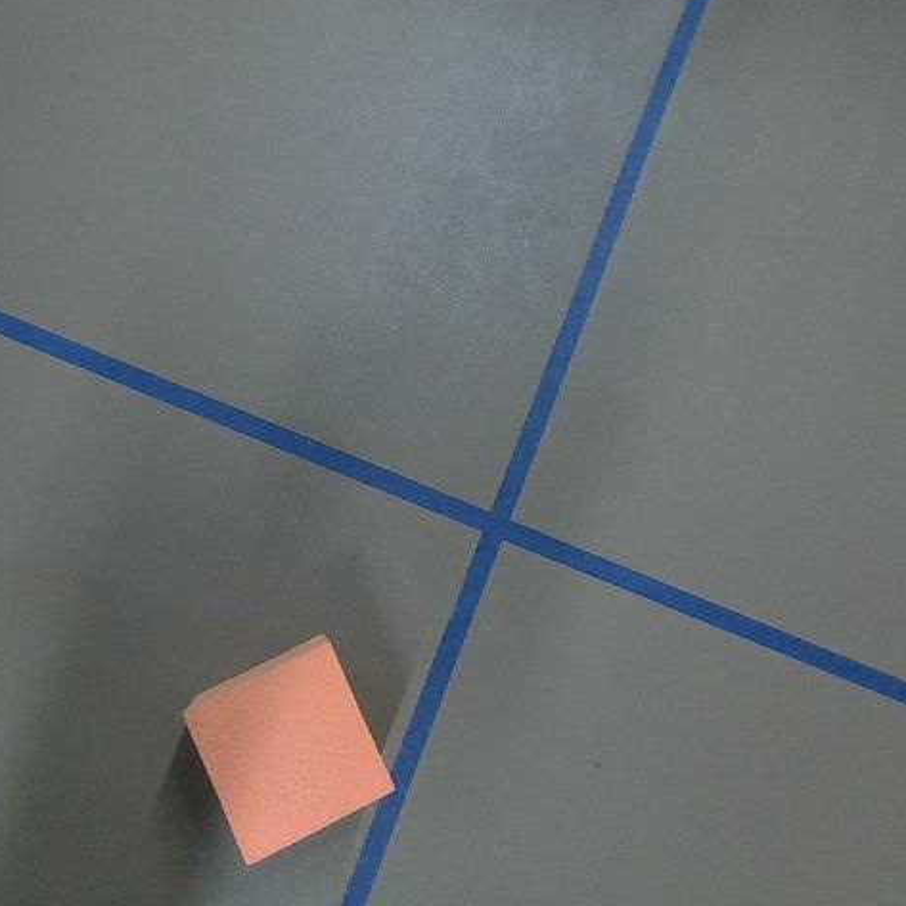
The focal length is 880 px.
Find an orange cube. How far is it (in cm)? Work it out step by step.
Pixel: (286, 747)
Edges: (248, 670), (324, 827)
Apparent size = sqrt((324 - 248)^2 + (827 - 670)^2) = 174 px
Physical size: about 6.4 cm
Depth = focal length * physical size / apparent size = 880 * 6.4 / 174 = 32.4 cm
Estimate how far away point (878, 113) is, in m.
0.465
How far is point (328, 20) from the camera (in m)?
0.445
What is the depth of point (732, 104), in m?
0.458
